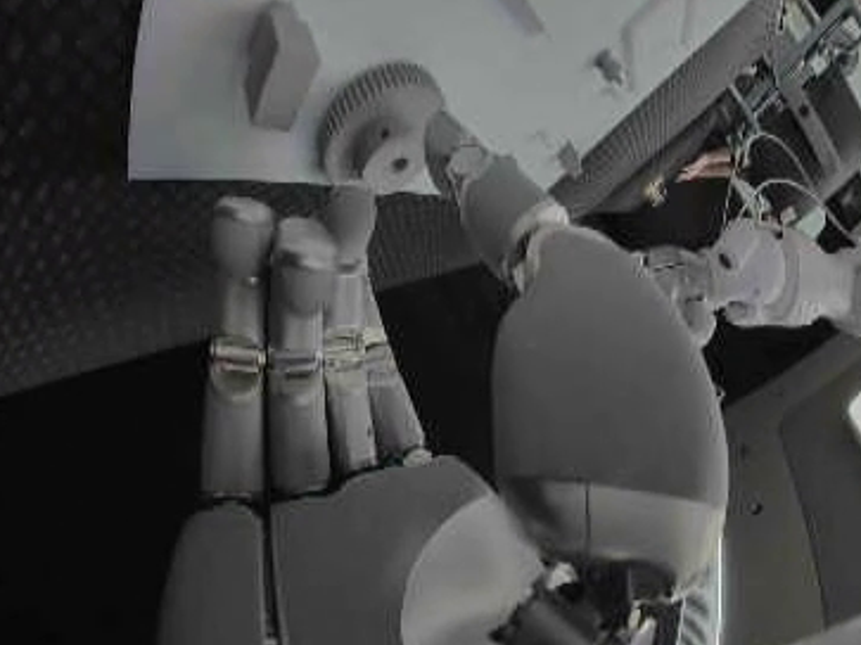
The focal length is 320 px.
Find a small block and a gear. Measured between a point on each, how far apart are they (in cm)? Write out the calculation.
Small block: pixel (278, 62), depth ≈ 6.5 cm
Gear: pixel (378, 124), depth ≈ 12.0 cm
Offset across the image ≈ 1.7 cm
Depth offset = 12.0 - 6.5 = 5.5 cm
Total distance = sqrt(offset across the image^2 + depth offset^2) = sqrt(1.7^2 + 5.5^2) = 5.8 cm
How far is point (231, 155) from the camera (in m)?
0.107
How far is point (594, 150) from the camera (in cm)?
35.6
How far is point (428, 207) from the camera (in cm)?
25.4
